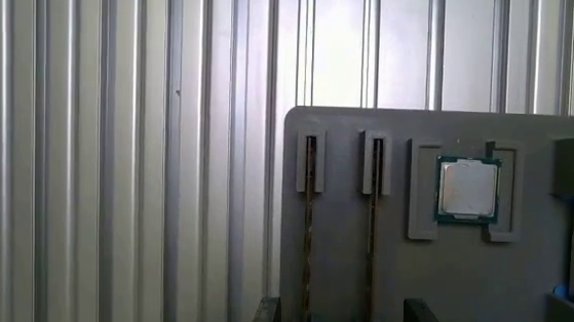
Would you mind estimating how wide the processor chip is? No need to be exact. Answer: 3 cm
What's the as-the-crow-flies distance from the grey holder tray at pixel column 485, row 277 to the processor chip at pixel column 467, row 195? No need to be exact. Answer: 5 cm
